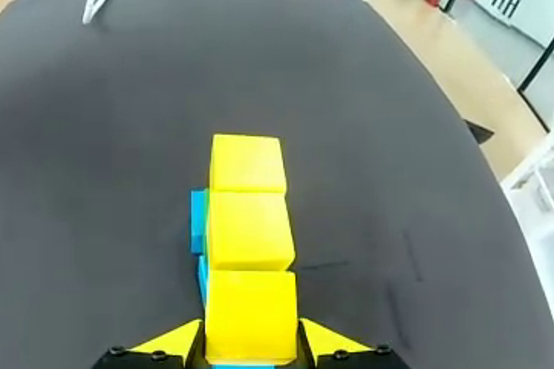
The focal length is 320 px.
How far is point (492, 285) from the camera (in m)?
0.234
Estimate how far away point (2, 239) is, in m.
0.178
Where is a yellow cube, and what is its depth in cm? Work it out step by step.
Pixel: (250, 310)
Opposite edges: (205, 317), (296, 317)
Apparent span = 296 - 205 = 91 px
Physical span ≈ 3.0 cm
Depth = focal length × physical span / apparent span = 320 × 3.0 / 91 = 10.5 cm
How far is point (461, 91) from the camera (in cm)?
209.1
